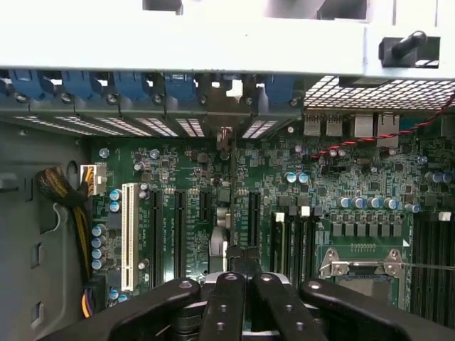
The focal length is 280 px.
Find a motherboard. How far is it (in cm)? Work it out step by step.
Position in the image: (329, 217)
Edges: (93, 212), (414, 218)
Size in the image = sqrt((414 - 93)^2 + (218 - 212)^2) = 321 px
Actual size ≈ 27.5 cm
Depth = focal length * actual size / size in the image = 280 * 27.5 / 321 = 24.0 cm
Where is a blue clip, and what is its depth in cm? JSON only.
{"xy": [81, 84], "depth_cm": 11.3}
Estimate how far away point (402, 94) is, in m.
0.158
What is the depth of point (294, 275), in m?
0.237
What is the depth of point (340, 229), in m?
0.234
